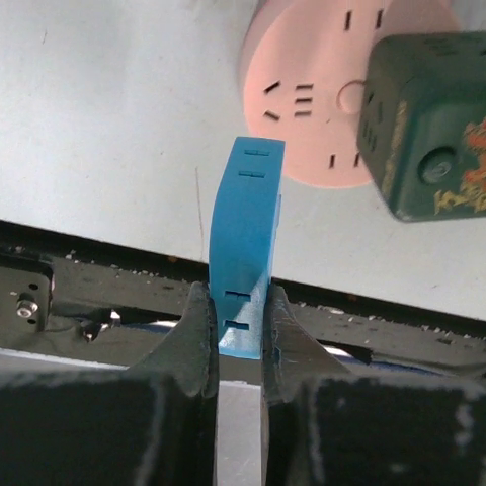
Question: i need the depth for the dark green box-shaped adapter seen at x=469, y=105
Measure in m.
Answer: About 0.139 m.

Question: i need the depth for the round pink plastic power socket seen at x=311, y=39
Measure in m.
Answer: About 0.179 m.

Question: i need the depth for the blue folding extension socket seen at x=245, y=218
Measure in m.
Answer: About 0.113 m.

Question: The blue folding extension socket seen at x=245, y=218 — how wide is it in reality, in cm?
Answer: About 1.6 cm.

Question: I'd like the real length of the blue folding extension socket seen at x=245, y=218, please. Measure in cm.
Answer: About 6.8 cm.

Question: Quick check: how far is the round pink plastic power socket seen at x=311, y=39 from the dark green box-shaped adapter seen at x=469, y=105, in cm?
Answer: About 7.2 cm.

